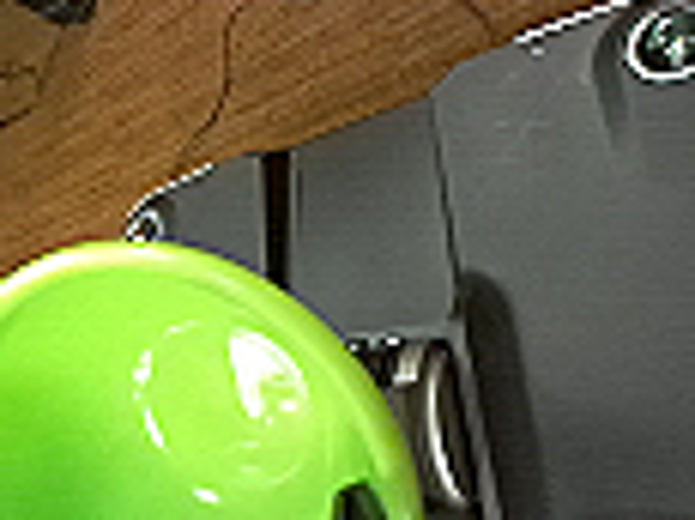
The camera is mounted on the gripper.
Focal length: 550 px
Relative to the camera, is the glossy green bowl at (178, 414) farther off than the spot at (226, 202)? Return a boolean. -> False
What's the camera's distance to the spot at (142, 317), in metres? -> It's about 0.139 metres away.
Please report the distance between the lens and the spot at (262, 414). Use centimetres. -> Looks like 14.7 centimetres.
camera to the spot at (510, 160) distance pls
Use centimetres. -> Roughly 44.9 centimetres.
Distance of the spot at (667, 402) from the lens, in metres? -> It's 0.376 metres away.
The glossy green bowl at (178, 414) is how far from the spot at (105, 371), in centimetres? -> Roughly 2.4 centimetres in a straight line.
